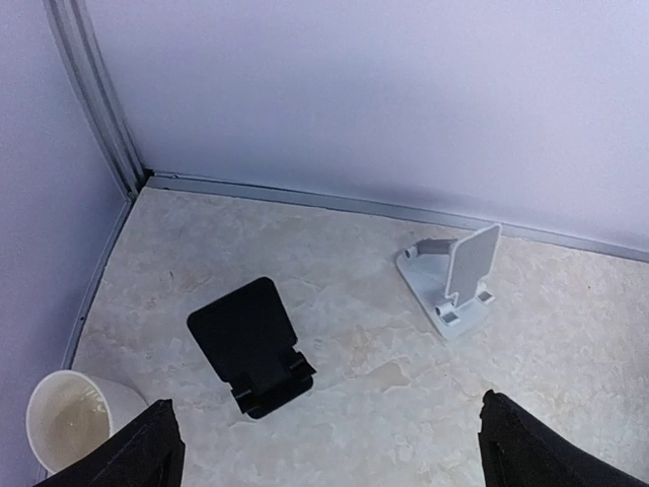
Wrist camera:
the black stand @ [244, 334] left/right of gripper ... Left
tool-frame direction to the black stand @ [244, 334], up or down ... Down
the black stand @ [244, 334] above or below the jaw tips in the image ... Above
